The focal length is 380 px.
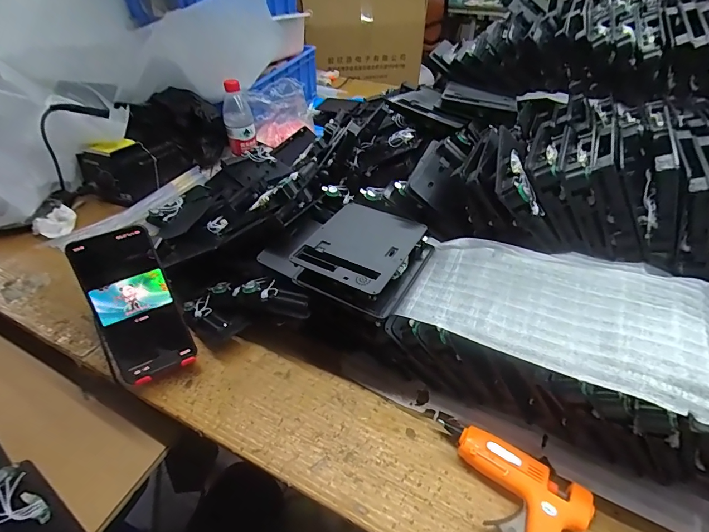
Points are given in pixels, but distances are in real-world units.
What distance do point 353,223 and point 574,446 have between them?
32.7 cm

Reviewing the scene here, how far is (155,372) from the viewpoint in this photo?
0.432 m

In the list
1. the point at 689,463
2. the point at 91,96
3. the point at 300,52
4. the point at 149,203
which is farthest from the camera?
the point at 300,52

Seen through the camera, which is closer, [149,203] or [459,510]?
[459,510]

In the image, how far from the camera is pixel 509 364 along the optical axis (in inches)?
13.74

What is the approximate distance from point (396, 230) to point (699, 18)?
1.833 ft

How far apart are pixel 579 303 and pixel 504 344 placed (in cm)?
8.2

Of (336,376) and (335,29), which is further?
(335,29)

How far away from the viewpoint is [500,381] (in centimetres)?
36.3

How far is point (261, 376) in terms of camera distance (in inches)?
17.77

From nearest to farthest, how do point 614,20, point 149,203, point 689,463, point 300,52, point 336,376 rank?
1. point 689,463
2. point 336,376
3. point 614,20
4. point 149,203
5. point 300,52

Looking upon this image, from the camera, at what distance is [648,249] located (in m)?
0.388

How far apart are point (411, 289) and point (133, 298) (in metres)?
0.307

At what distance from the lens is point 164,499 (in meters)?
1.084

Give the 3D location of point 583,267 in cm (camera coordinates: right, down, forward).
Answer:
(22.4, 0.2, 36.7)

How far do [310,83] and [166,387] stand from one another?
1.023 m

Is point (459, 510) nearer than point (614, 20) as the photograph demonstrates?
Yes

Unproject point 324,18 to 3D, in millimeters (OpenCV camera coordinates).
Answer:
(-142, -1175, 1785)

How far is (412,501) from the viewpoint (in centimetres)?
35.2

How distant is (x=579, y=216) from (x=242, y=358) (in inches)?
16.59

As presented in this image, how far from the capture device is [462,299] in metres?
0.381

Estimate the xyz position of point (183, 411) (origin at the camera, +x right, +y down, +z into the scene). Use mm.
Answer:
(-190, 162, 416)

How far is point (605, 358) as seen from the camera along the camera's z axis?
0.298 m
